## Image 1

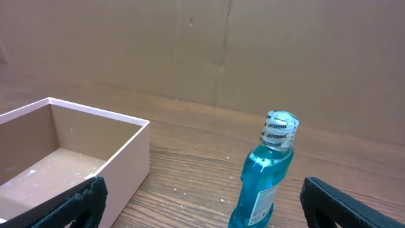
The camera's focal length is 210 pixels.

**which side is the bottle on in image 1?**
right

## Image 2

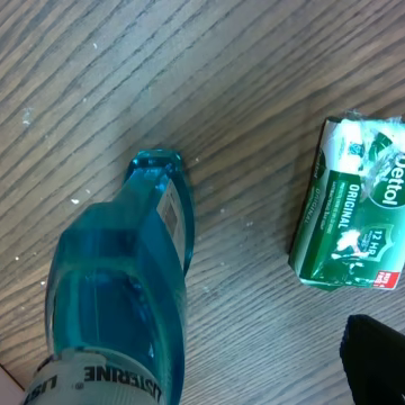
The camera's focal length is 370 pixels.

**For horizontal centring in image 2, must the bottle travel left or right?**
right

